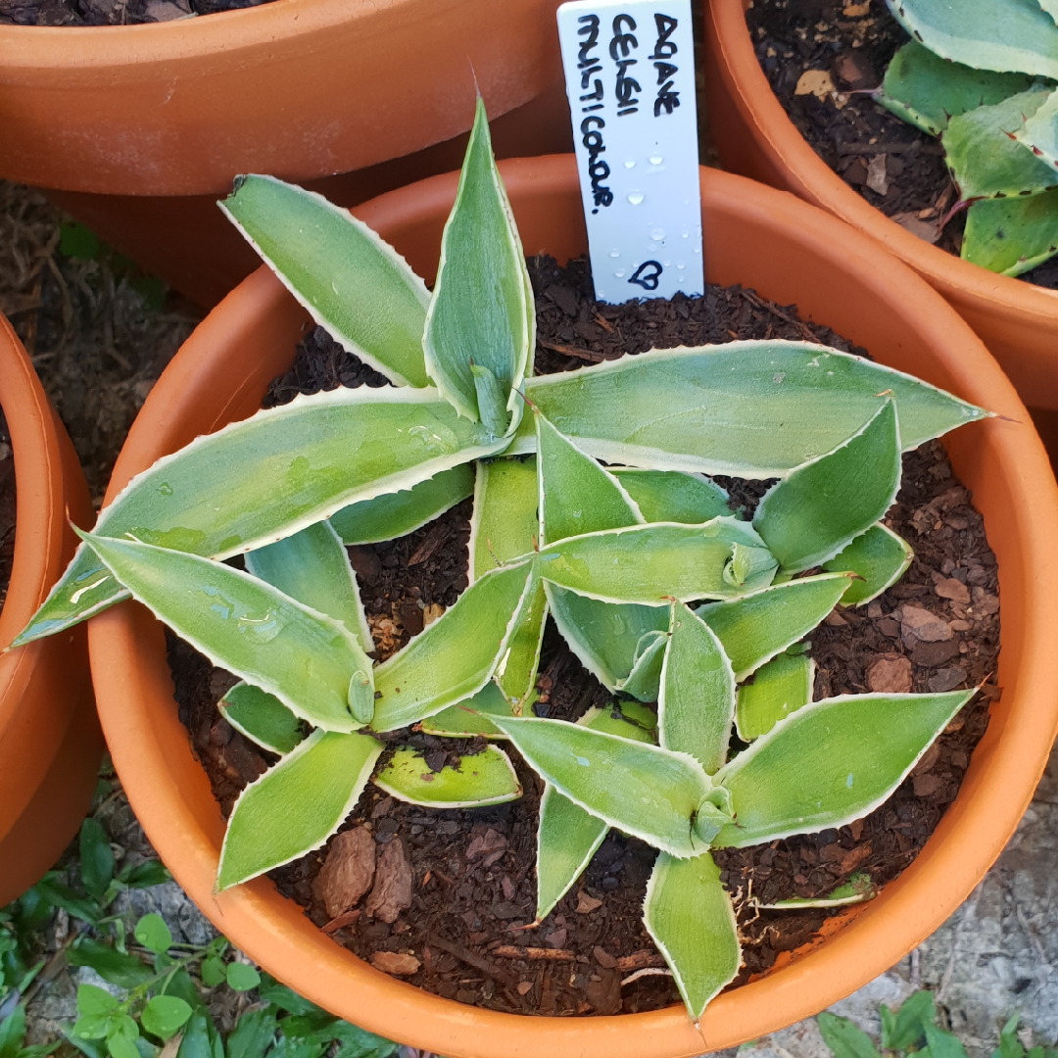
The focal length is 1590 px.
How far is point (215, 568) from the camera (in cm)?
36.3
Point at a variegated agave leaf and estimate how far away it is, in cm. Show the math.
Pixel: (271, 484)
Endpoints: (13, 645), (449, 408)
Size in the image = sqrt((449 - 13)^2 + (645 - 408)^2) = 496 px
Physical size: about 11.8 cm
Distance from the camera = focal length * physical size / size in the image = 1590 * 11.8 / 496 = 37.8 cm
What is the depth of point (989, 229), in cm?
43.9
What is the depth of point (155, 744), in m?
0.377
